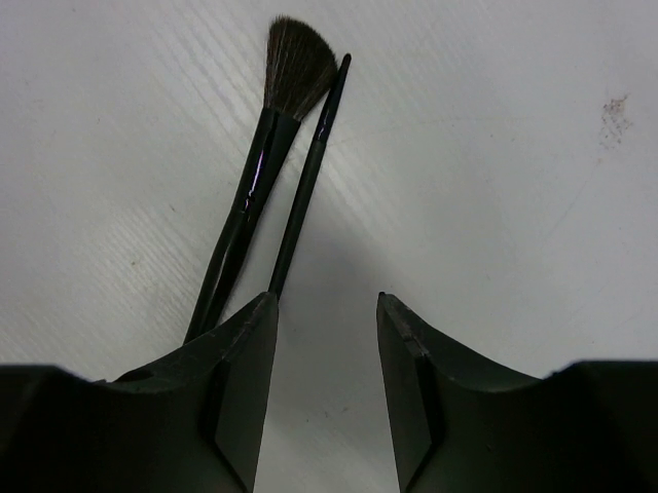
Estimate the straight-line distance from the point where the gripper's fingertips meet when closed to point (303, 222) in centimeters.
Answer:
3.3

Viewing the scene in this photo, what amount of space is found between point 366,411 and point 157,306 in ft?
0.318

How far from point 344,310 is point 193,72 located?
0.110 meters

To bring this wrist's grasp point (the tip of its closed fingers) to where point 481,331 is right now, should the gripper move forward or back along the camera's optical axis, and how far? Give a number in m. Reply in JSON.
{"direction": "forward", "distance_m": 0.026}

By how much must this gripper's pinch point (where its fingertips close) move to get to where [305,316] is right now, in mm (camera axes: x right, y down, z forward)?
(-8, 9, 16)

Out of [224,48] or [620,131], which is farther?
[620,131]

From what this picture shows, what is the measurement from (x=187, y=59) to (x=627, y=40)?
18.0 cm

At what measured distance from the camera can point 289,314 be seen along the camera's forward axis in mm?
165

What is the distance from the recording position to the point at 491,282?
6.80 inches

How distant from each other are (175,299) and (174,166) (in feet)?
0.169

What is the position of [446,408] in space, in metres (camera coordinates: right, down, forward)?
(0.019, 0.026, 0.063)

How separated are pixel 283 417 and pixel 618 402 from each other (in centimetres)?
15.5

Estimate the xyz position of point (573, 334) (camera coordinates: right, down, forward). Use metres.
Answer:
(0.111, 0.040, 0.180)

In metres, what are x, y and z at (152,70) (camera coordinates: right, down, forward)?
(-0.064, -0.065, 0.149)

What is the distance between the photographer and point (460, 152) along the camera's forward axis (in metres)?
0.165

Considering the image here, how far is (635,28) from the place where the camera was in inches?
6.63

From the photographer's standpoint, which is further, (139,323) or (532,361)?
(532,361)

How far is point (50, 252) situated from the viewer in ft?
0.499

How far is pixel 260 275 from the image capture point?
16.2cm

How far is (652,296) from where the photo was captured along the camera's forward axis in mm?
182

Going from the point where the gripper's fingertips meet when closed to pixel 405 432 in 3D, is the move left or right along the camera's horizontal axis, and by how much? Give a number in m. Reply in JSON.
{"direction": "right", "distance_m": 0.019}

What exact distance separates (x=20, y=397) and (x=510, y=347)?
182 mm

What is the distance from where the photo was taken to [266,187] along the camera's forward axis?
0.153 metres

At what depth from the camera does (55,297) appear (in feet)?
0.505
